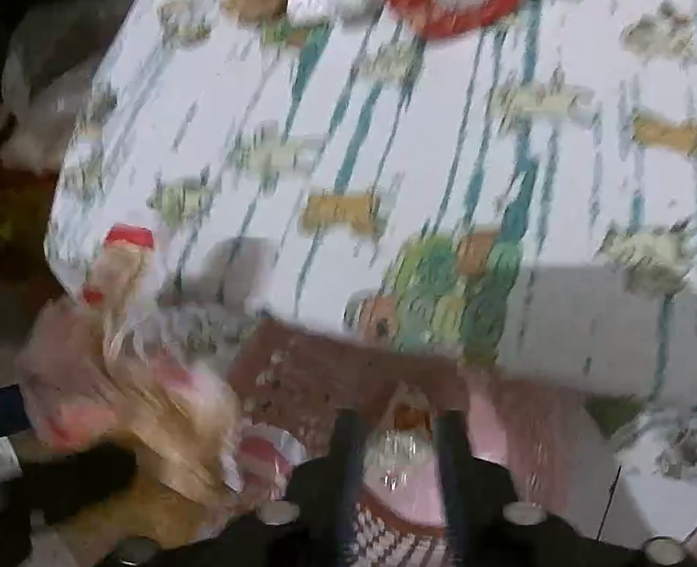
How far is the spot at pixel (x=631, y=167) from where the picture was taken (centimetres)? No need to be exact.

About 17 cm

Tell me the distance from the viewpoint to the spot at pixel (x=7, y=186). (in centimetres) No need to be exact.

About 48 cm

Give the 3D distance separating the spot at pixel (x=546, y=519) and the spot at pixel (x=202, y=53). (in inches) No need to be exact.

About 13 in

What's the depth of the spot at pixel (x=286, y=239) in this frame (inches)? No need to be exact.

About 9 in

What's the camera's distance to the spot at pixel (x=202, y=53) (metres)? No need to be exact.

About 0.30 m

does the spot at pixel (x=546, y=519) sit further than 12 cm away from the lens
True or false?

False

